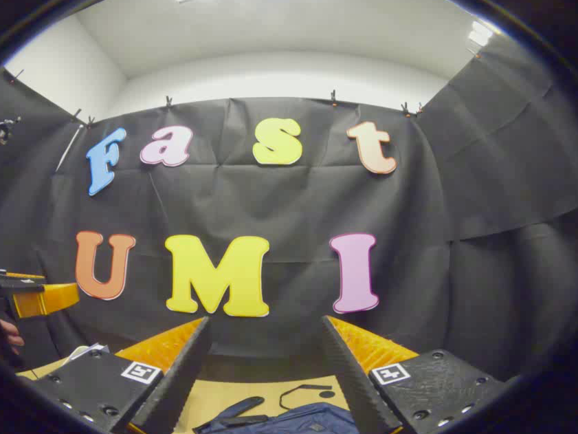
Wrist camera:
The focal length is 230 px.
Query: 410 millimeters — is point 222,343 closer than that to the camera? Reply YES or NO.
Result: NO
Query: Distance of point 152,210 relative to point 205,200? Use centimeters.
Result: 20.4 centimeters
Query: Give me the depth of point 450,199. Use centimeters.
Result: 74.7 centimeters
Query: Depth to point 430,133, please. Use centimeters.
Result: 86.3 centimeters
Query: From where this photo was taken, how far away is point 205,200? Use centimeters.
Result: 73.3 centimeters
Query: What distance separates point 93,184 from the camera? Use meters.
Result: 0.635 meters
